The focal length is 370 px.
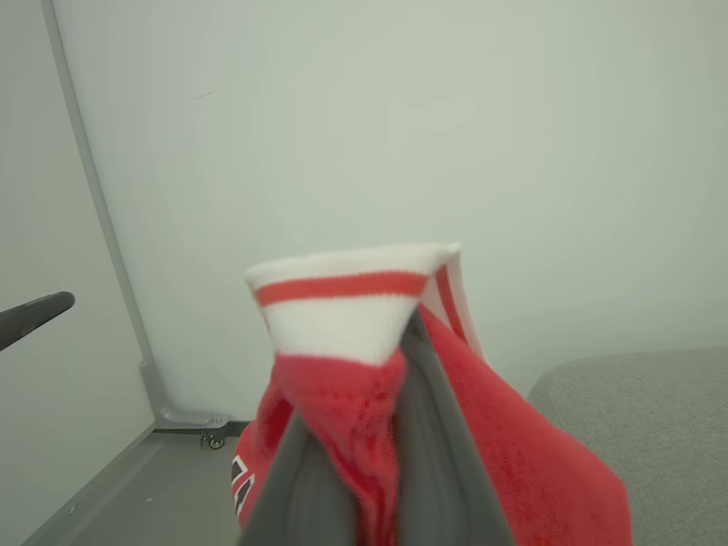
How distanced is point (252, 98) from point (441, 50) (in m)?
0.39

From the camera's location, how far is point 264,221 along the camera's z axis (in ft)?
2.80

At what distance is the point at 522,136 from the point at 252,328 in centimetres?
73.3

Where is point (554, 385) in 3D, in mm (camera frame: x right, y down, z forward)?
(249, 147, 494)

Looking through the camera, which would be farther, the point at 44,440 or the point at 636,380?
the point at 44,440

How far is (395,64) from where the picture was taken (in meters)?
0.70

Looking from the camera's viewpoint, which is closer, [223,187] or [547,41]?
[547,41]

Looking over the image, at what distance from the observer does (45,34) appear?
2.742ft

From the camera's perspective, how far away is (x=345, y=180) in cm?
78.4

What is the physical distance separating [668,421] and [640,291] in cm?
43.7

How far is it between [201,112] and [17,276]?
50.6cm

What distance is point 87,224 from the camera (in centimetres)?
90.1

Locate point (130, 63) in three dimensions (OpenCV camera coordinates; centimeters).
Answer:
(-52.0, -46.8, 81.5)

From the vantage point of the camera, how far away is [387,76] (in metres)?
0.70

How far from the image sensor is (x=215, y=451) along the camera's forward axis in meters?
1.00

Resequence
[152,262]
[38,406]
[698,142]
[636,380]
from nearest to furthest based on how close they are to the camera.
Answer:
[636,380]
[698,142]
[38,406]
[152,262]

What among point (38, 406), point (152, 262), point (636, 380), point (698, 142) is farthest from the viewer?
point (152, 262)

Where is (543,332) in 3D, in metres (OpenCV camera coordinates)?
(0.372, 0.123, 0.785)

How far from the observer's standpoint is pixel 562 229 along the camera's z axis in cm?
71.6

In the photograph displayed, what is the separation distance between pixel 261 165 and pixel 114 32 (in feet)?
1.47

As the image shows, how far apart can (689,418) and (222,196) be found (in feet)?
2.86

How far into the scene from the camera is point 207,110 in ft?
2.65

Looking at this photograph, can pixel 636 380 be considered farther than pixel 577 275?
No
